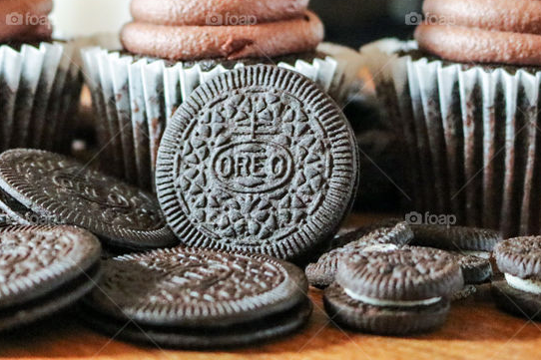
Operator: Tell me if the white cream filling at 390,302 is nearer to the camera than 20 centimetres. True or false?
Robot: False
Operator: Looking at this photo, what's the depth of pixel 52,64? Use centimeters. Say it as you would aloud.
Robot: Thirty-six centimetres
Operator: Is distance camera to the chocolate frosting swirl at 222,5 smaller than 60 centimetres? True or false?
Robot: True
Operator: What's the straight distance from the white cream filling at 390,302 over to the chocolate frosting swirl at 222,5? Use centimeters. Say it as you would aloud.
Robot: Ten centimetres
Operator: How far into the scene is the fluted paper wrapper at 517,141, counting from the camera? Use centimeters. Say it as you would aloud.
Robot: Thirty-four centimetres
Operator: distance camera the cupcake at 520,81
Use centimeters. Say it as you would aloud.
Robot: Thirty-three centimetres
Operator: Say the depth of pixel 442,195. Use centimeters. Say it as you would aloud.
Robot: Thirty-five centimetres
